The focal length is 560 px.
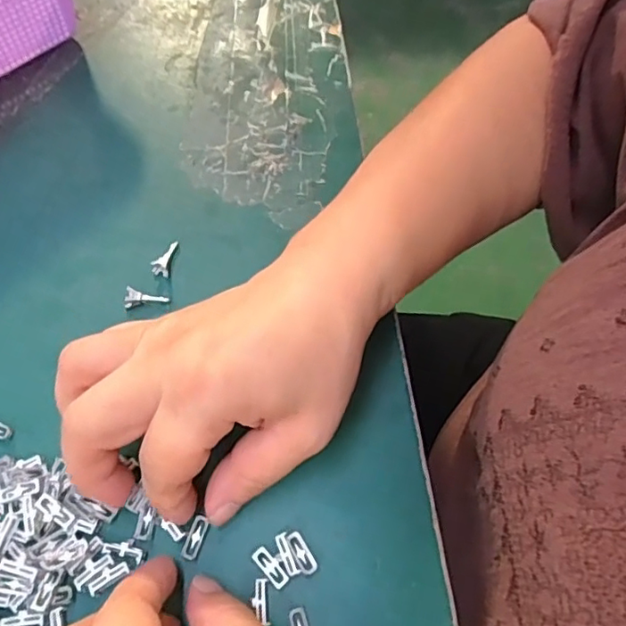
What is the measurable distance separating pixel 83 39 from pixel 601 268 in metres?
0.338

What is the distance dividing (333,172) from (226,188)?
61 millimetres

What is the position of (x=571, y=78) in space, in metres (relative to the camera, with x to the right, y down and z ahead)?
(0.117, -0.106, 0.254)

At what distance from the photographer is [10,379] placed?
10.36 inches

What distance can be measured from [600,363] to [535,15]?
0.190 metres

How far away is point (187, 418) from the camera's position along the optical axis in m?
0.188

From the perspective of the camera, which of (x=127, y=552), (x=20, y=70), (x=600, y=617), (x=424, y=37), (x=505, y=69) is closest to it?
(x=600, y=617)

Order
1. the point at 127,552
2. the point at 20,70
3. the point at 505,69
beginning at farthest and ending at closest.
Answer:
1. the point at 20,70
2. the point at 505,69
3. the point at 127,552

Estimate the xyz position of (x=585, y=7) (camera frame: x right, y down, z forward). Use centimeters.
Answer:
(12.0, -13.4, 24.7)

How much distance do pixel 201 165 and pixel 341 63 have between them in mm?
114

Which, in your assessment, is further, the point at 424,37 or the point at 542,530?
the point at 424,37

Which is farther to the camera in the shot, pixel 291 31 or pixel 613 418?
pixel 291 31

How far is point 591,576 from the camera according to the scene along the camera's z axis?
18.4 centimetres

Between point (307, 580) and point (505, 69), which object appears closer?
point (307, 580)

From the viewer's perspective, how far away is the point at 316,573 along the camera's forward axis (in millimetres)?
221

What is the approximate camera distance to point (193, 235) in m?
0.296

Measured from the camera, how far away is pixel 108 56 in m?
0.357

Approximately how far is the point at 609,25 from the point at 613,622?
238mm

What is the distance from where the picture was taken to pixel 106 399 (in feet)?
0.646

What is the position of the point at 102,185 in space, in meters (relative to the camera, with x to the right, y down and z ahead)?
(-0.116, -0.070, 0.310)

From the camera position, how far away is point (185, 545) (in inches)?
8.92

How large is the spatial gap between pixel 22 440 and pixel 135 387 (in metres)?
0.089

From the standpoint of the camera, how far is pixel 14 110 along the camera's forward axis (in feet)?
1.107
